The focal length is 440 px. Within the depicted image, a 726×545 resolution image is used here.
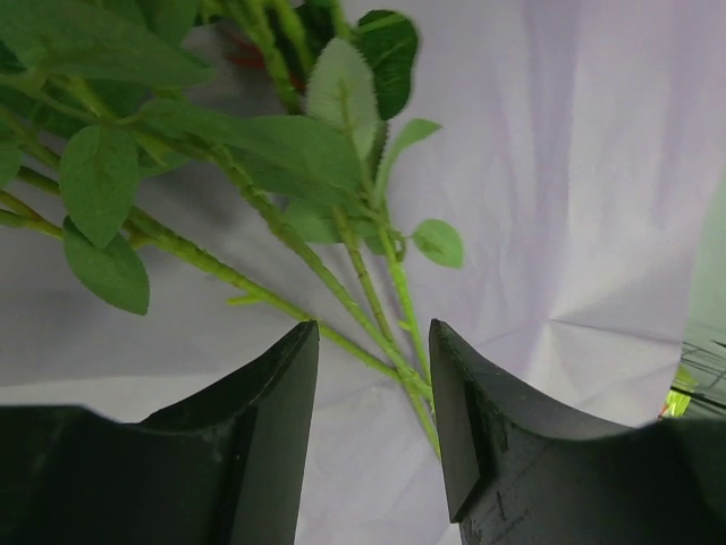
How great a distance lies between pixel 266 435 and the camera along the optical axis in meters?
0.082

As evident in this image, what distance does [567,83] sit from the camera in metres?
0.286

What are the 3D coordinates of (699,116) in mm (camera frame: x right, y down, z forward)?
(249, -118, 330)

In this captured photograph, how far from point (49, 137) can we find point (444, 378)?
0.125 metres

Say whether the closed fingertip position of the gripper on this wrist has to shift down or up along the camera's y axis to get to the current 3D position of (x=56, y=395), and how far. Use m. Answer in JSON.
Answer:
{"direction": "down", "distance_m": 0.022}

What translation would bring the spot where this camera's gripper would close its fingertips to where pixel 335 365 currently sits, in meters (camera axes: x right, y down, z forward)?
(-0.019, 0.029, 0.083)

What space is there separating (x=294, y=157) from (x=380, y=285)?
10.7 cm

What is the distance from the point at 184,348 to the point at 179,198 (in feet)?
0.195

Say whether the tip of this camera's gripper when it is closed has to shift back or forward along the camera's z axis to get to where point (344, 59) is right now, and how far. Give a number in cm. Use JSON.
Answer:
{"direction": "back", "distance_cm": 2.2}

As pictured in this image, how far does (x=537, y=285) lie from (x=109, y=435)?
35.1 cm

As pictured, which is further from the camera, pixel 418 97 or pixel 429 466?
pixel 429 466

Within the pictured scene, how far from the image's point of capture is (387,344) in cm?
24.9

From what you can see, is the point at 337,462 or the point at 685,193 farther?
the point at 685,193

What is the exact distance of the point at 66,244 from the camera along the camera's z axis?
11.5 cm

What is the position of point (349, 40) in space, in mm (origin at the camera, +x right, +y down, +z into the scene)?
(-6, -69, 131)

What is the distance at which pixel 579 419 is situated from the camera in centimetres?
6.6

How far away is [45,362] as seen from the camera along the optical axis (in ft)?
0.470

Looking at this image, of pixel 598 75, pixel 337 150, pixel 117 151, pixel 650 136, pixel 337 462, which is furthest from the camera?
pixel 650 136

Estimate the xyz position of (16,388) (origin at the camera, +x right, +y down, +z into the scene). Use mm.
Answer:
(-113, 37, 140)

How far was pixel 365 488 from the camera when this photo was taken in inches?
11.49

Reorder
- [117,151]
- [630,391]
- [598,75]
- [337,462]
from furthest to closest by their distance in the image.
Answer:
[630,391]
[598,75]
[337,462]
[117,151]

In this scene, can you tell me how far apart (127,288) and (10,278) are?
0.035m

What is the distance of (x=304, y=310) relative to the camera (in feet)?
0.674

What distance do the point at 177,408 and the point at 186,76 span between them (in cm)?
7.5

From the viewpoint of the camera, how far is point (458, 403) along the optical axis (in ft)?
0.312

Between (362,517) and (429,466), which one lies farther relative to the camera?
(429,466)

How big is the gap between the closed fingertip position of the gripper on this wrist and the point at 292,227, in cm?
5.4
